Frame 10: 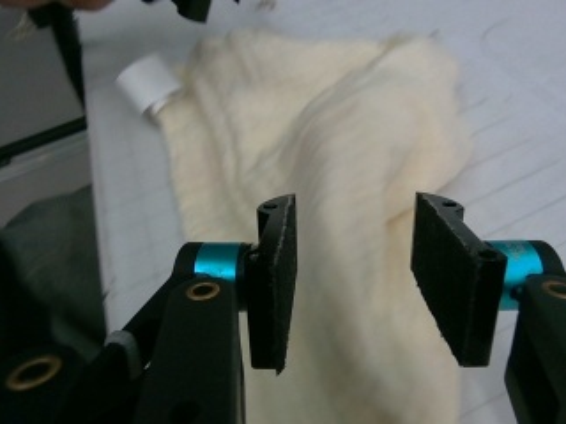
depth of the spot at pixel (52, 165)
134.7 centimetres
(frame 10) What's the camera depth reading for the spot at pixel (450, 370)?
14.4 centimetres
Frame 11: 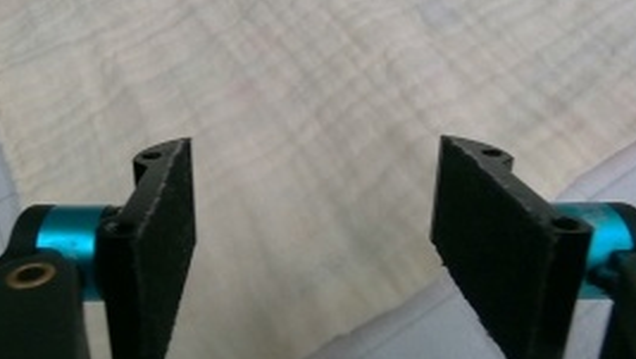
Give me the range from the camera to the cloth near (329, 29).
18.1 centimetres
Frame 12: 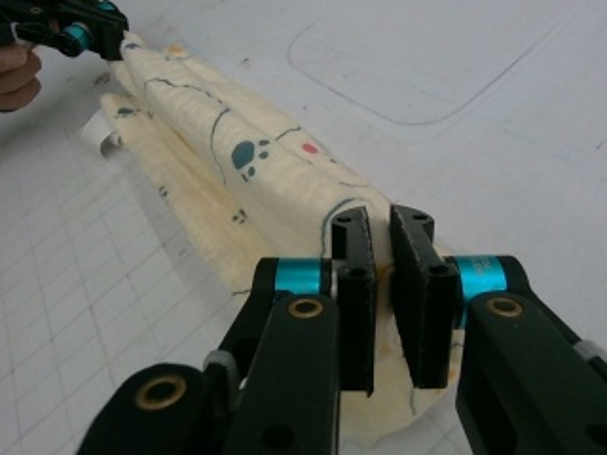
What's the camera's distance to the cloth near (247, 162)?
17.0 centimetres
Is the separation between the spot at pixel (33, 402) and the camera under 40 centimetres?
yes
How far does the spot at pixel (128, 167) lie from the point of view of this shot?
27.6 centimetres
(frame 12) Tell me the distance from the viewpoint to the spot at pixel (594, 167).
14.8 centimetres
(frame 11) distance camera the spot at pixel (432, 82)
16.6 centimetres
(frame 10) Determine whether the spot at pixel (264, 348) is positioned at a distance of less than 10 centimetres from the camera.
yes
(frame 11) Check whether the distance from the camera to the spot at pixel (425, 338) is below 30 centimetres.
yes
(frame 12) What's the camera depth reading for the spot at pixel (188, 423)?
5.0 centimetres
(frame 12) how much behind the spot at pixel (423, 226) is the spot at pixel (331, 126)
12.4 centimetres
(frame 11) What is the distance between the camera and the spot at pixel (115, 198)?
14.9 centimetres
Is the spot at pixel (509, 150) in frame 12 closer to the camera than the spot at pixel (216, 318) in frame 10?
no
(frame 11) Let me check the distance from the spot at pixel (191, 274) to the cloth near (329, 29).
9.8 centimetres
